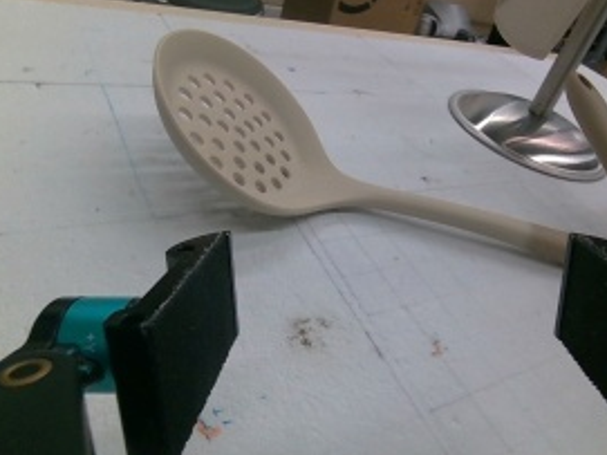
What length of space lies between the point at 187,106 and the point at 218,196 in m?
0.04

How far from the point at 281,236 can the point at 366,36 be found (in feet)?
1.15

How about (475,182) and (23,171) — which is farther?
(475,182)

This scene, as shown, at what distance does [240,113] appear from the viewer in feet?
0.84

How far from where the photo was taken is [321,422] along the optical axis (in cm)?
16.4

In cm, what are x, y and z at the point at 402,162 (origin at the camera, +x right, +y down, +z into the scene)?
(6.6, -4.3, 31.9)

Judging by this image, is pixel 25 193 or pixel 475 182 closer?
pixel 25 193

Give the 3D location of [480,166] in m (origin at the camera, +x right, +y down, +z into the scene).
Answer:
(0.128, -0.044, 0.341)

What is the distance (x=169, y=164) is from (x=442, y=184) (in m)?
0.17

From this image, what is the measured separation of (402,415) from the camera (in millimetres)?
172

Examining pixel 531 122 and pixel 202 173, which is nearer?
pixel 202 173

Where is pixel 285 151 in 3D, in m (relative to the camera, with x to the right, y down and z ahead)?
(-0.009, -0.042, 0.271)

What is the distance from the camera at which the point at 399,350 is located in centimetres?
19.6

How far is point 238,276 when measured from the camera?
0.686ft

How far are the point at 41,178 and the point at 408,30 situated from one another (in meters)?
2.04

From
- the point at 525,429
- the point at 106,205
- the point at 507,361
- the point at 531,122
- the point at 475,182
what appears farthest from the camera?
the point at 531,122

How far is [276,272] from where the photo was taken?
0.708 feet

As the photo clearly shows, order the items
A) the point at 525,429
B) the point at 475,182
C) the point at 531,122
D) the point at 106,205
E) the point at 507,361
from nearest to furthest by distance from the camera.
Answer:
the point at 525,429 → the point at 507,361 → the point at 106,205 → the point at 475,182 → the point at 531,122

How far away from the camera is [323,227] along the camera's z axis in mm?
247

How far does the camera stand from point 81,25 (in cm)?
36.3

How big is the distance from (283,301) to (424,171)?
0.16m

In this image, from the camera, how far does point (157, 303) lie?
0.239 feet

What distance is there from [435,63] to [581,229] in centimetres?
26.1
